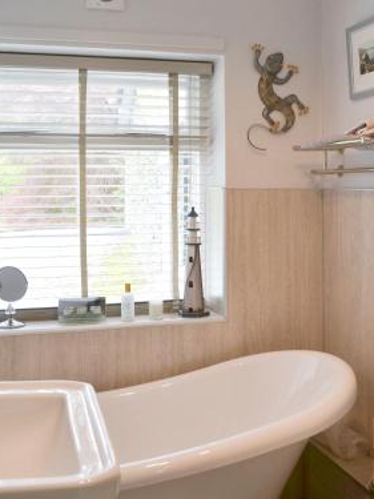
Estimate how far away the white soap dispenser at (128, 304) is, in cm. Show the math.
Endpoints: (127, 282), (127, 321)
True span ≈ 17.0 cm
Apparent span = 321 − 282 = 39 px
Focal length ≈ 700 px
Depth = focal length × true span ÷ apparent span = 700 × 17.0 ÷ 39 = 305.1 cm
